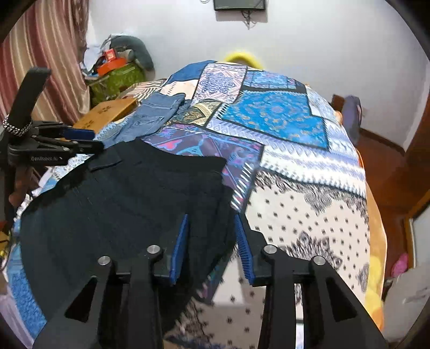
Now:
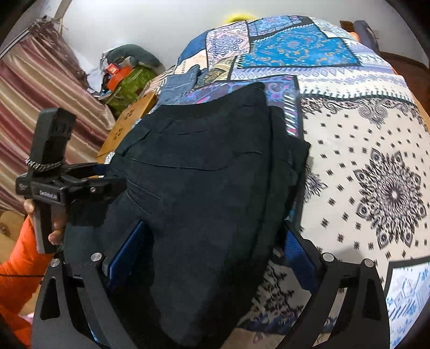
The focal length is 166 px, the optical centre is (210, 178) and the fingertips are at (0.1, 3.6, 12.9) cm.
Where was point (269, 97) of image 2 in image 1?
[232, 160]
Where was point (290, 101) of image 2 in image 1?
[248, 171]
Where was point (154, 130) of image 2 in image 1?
[125, 162]
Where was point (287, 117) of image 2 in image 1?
[239, 185]
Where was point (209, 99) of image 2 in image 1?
[179, 146]
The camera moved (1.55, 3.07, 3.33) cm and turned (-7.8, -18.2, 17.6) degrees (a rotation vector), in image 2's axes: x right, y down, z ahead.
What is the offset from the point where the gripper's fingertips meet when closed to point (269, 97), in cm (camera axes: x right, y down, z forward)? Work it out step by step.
Same point in image 1: (232, 160)
Lens distortion: too large to triangulate
Estimated depth ≈ 20.8 cm
Right of the camera ≈ 8.5 cm
Down from the camera ≈ -11.7 cm
From the fingertips = (right, down, depth) − fingertips = (8.5, -11.7, 20.8) − (0.1, 3.6, 12.9) = (8.4, -15.3, 7.9) cm
If I closed now, would that point be between the fingertips? no
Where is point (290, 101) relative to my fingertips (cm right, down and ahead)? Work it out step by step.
Same point in image 1: (248, 171)
Lens distortion: too large to triangulate
Estimated depth ≈ 19.0 cm
Right of the camera ≈ 10.9 cm
Down from the camera ≈ -10.4 cm
From the fingertips = (right, down, depth) − fingertips = (10.9, -10.4, 19.0) − (0.1, 3.6, 12.9) = (10.8, -14.0, 6.1) cm
If I closed now, would that point be between the fingertips? no
